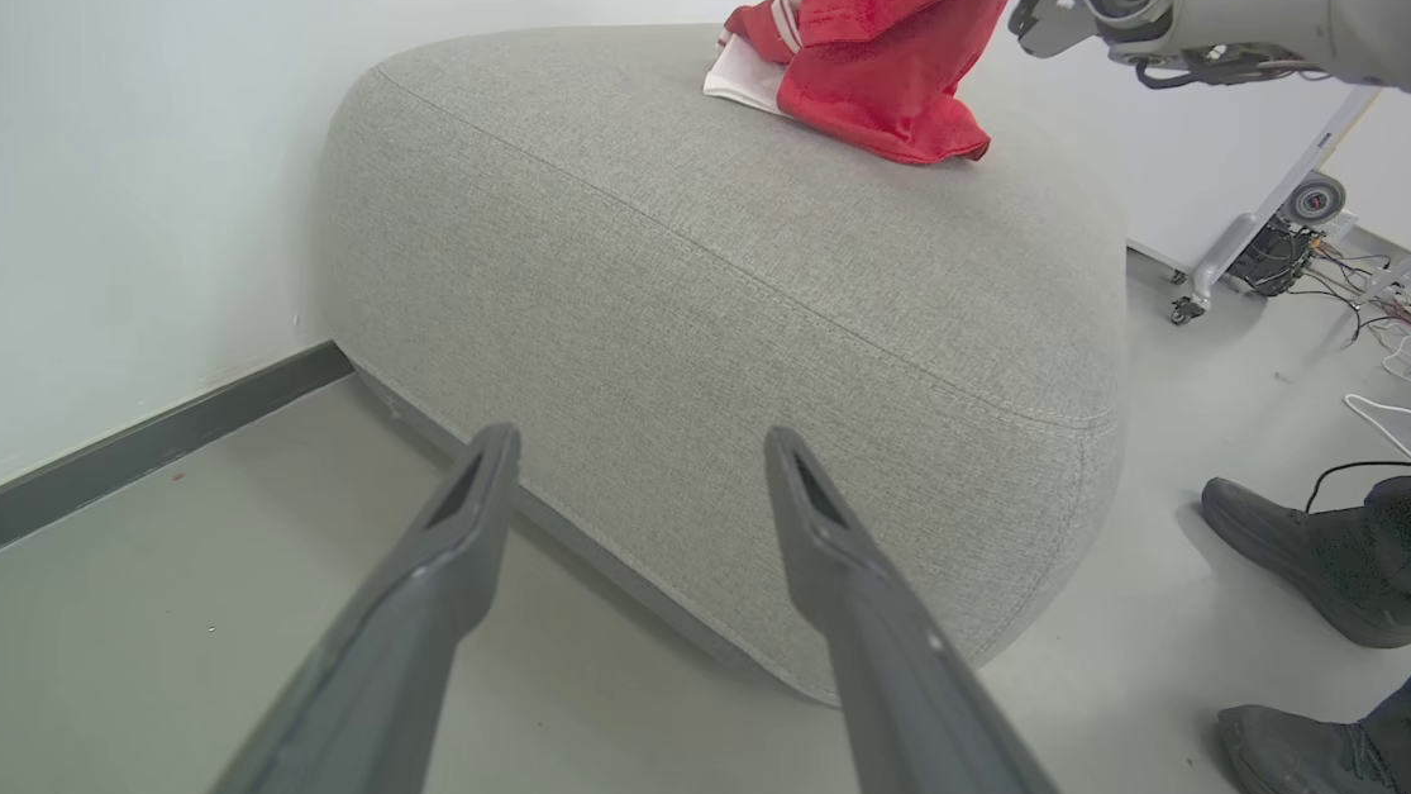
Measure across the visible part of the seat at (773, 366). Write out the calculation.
True size: about 54.7 cm
Edges: (314, 274), (1124, 437)
Size in pixels = sqrt((1124 - 314)^2 + (437 - 274)^2) = 826 px
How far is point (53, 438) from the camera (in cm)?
43.6
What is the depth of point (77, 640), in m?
0.404
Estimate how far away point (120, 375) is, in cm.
45.4
